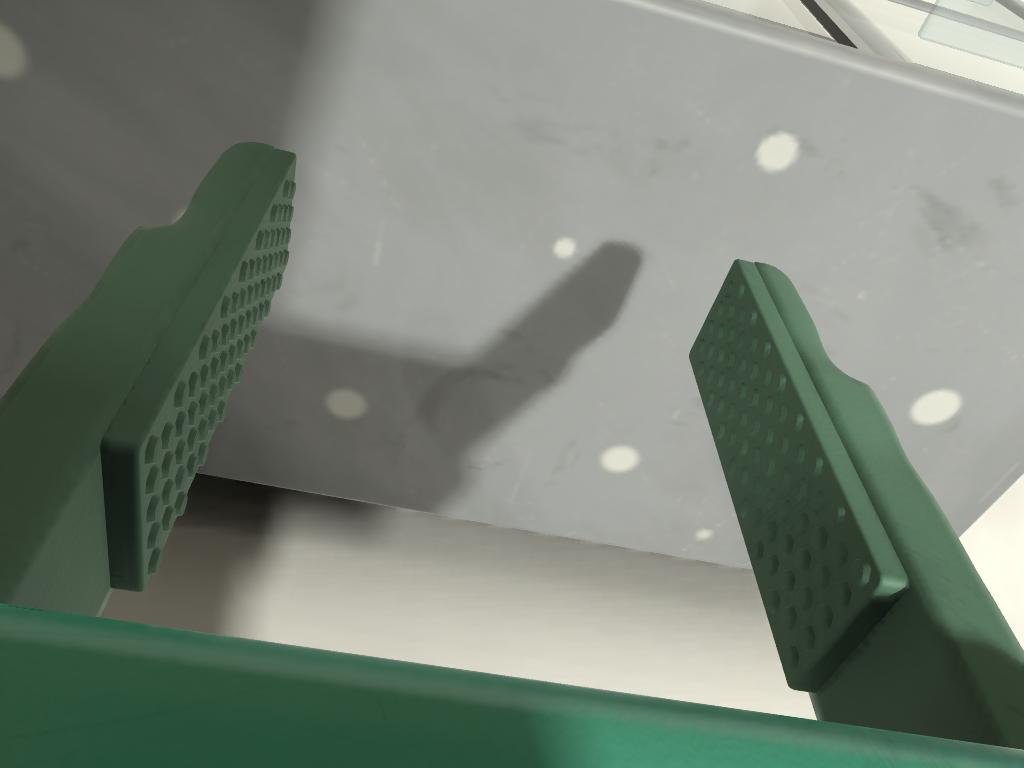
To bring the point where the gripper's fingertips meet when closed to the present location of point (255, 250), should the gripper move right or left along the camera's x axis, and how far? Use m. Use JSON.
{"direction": "left", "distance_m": 0.034}

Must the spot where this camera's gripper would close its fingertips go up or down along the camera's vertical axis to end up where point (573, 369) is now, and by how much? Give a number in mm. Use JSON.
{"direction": "down", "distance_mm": 21}

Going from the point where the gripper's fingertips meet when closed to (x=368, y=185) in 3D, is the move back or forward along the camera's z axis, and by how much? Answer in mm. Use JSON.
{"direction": "forward", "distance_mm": 31}

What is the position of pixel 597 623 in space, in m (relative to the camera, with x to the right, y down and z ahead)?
(0.029, 0.082, 0.273)

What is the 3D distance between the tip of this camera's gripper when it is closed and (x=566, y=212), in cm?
4.0

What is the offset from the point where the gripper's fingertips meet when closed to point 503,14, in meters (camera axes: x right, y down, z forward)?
(-0.001, -0.046, 0.008)

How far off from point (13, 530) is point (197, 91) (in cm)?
12.5

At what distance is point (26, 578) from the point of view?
0.202 feet

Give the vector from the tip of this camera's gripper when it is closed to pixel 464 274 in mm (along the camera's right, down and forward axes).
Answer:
(-11, -2, 46)

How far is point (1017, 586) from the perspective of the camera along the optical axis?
341mm

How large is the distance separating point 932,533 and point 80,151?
0.174 meters

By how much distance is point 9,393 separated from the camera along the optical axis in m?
0.073

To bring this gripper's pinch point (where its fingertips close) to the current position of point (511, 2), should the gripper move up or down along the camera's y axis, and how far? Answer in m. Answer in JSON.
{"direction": "up", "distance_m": 0.047}

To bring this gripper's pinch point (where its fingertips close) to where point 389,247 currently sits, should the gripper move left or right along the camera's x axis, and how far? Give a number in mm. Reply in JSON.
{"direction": "left", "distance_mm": 28}

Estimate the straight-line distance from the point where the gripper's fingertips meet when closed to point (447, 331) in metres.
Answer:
0.061

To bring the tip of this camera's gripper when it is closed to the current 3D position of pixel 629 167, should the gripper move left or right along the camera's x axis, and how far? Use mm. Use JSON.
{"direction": "right", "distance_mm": 26}

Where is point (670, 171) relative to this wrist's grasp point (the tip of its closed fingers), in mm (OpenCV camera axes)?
(34, -21, 28)

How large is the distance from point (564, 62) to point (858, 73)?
5.8 cm

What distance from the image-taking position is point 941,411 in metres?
0.218

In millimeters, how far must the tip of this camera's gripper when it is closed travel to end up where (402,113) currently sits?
43
